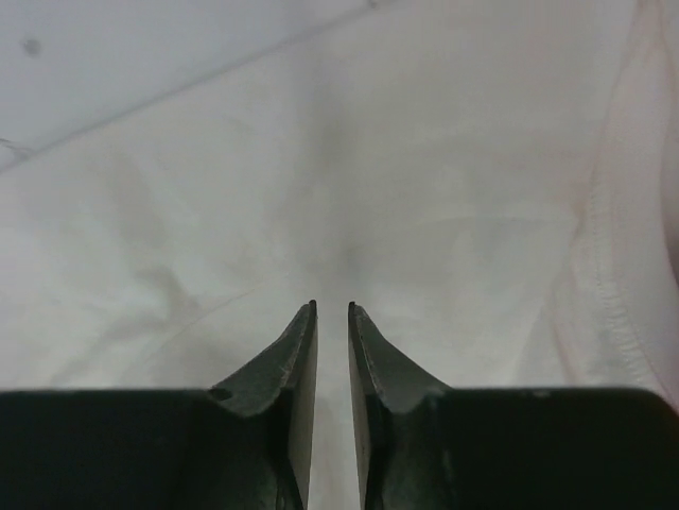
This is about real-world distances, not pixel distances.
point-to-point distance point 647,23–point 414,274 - 12.3 cm
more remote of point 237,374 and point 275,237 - Point 275,237
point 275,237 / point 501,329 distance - 10.4 cm
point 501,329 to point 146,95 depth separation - 2.5 cm
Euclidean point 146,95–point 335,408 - 15.0 cm
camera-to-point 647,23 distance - 14.7 cm
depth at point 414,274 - 17.1 cm
